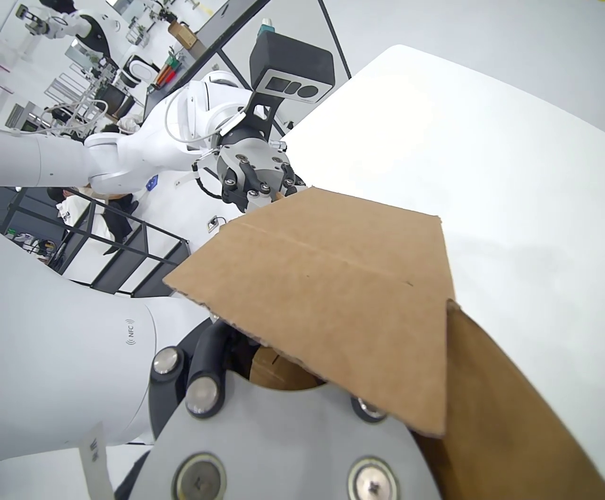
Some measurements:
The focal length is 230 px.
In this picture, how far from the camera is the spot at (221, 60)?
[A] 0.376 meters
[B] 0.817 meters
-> B
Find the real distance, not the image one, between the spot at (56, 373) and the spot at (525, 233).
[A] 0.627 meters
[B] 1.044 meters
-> A
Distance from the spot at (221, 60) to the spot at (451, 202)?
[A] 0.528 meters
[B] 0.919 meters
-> B
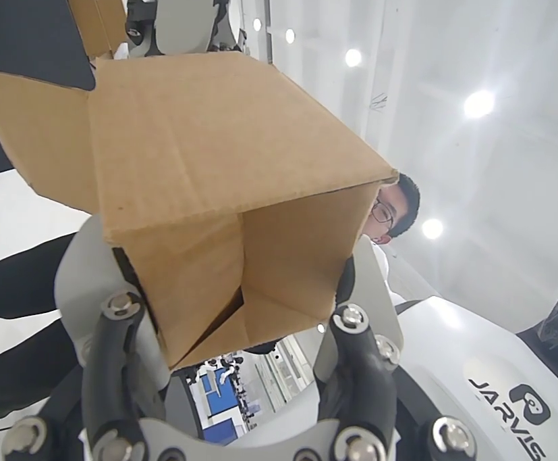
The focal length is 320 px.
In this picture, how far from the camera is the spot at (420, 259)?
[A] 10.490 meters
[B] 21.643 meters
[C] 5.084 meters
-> C
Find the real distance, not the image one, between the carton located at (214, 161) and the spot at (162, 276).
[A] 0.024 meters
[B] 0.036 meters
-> B
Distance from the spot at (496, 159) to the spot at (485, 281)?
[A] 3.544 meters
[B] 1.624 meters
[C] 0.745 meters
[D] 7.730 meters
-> B
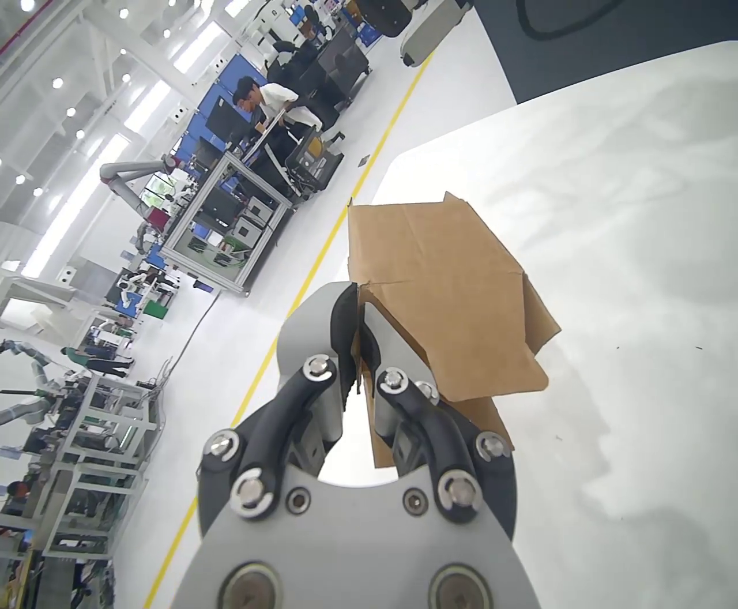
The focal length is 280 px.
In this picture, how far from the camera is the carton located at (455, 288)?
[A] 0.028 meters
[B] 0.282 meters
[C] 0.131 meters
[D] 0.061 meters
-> C
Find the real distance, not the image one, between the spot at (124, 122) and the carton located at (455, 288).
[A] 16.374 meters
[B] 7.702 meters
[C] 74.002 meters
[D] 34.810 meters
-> B
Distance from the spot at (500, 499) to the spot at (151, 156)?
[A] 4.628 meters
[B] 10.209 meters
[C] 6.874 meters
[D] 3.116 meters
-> C
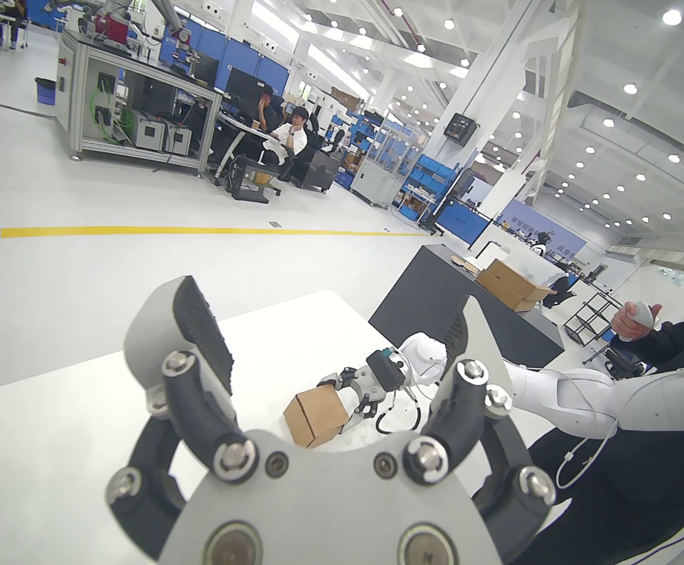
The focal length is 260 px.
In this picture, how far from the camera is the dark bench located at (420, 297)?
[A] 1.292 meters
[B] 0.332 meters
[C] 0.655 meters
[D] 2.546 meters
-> A
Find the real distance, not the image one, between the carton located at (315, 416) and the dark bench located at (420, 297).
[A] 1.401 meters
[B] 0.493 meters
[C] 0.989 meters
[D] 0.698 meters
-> C
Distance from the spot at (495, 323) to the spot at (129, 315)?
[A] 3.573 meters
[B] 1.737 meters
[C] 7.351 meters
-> B
